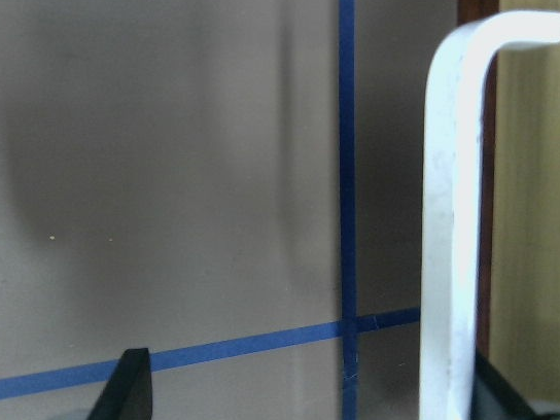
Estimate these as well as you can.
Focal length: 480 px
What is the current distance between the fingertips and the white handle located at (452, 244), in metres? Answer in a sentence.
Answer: The white handle located at (452, 244) lies roughly 0.068 metres from the fingertips.
